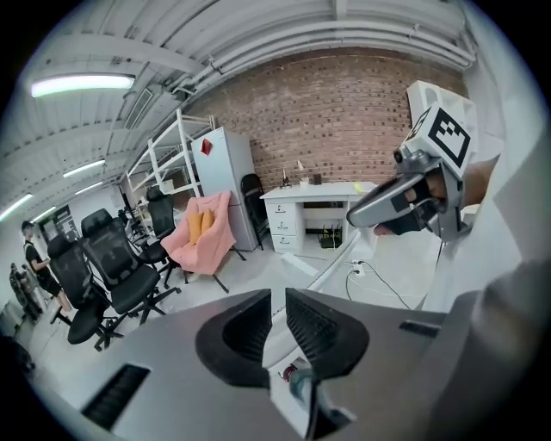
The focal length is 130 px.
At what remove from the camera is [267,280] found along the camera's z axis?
1274 mm

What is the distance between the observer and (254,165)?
71.13 inches

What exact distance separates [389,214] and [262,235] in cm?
175.4

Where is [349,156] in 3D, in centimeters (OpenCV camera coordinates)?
(86.9, -79.3, 135.9)

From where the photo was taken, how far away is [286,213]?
1.358 metres

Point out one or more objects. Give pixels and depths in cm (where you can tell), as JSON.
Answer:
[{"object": "pink cover", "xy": [210, 246], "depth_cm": 106.9}, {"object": "white desk", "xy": [314, 202]}]

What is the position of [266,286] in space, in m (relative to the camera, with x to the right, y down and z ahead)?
(-0.115, 0.644, 1.211)

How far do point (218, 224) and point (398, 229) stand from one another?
1.269 meters

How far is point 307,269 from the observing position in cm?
60.9

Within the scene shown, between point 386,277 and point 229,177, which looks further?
point 229,177

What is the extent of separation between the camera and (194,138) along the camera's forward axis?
5.915ft

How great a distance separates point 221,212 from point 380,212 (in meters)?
1.325

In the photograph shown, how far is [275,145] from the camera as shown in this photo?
1589 millimetres

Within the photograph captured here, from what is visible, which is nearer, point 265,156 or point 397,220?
point 397,220

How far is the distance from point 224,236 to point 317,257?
1056mm

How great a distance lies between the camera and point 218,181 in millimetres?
1376

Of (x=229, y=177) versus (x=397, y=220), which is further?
(x=229, y=177)

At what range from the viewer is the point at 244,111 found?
1.482m
